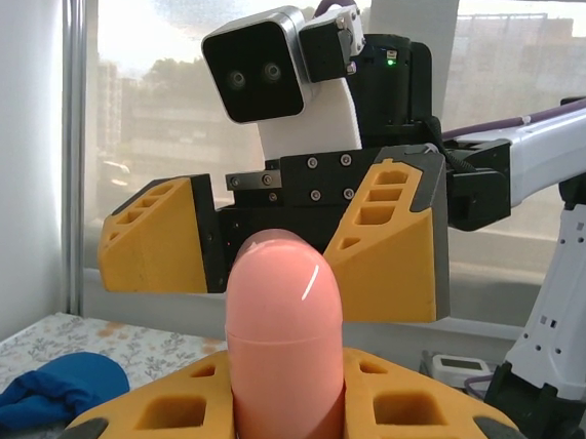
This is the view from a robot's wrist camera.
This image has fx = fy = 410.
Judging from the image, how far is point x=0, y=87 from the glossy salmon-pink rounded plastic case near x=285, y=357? Roughly 30.8 inches
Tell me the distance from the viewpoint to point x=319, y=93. Roughly 7.3 inches
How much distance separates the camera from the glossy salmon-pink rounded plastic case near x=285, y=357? Roughly 2.5 inches
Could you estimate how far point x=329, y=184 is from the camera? Roughly 7.2 inches
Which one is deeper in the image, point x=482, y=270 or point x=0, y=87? Point x=482, y=270
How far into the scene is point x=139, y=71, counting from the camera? Roughly 31.2 inches
